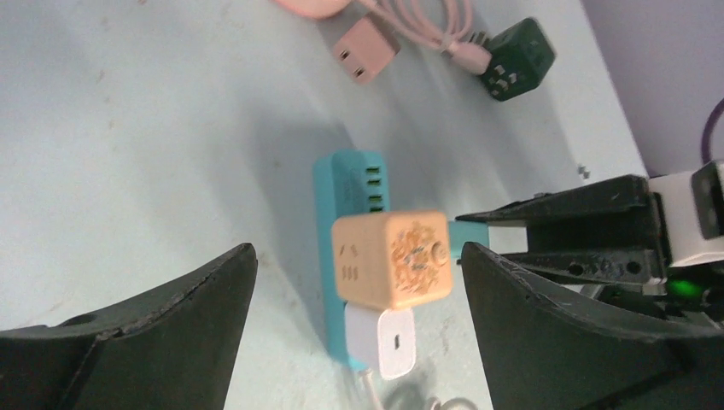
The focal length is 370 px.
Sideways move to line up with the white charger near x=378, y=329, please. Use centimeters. right by 1.1
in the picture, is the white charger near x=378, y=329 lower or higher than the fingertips lower
